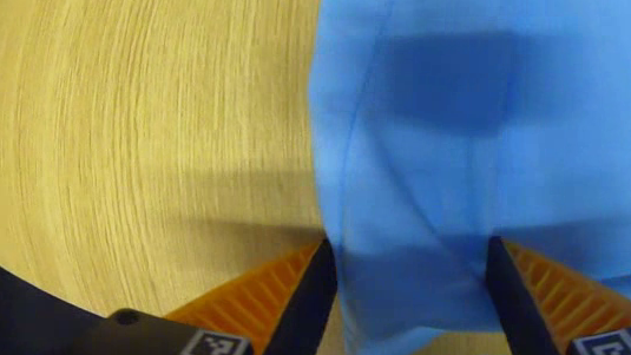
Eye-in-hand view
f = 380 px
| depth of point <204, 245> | 16.8 cm |
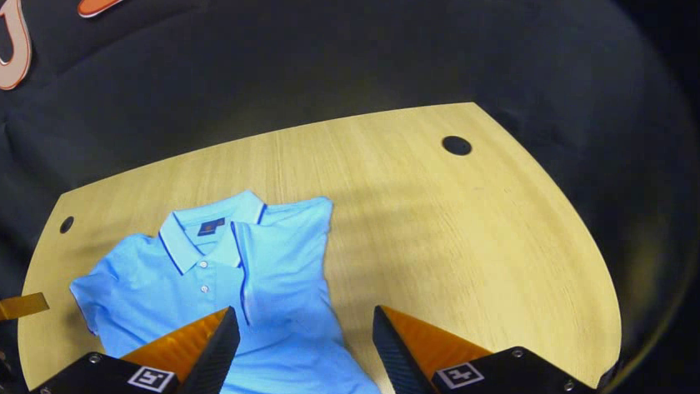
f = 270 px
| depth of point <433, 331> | 10.9 cm |
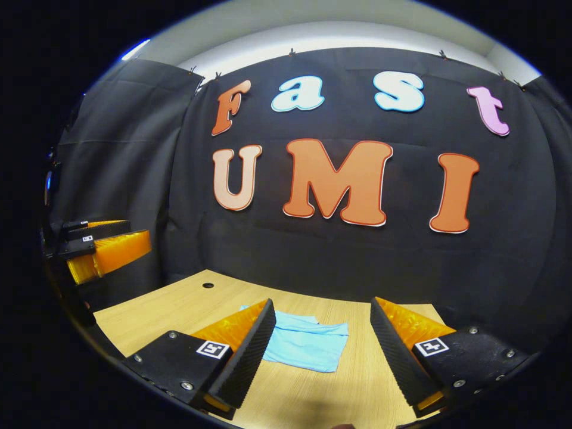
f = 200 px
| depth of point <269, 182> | 71.0 cm |
